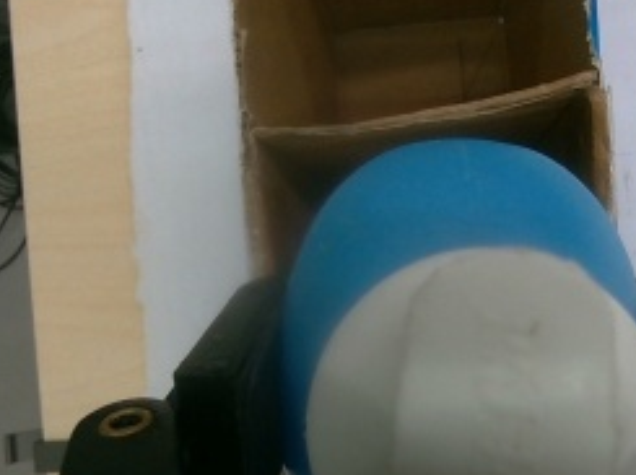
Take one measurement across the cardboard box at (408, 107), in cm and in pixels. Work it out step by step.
Real size ≈ 9.9 cm
Edge pixels: (241, 118), (604, 95)
Size in the image = √((604 - 241)² + (118 - 95)²) = 364 px
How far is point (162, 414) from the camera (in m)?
0.069
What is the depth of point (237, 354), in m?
0.075
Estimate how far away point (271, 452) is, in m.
0.080
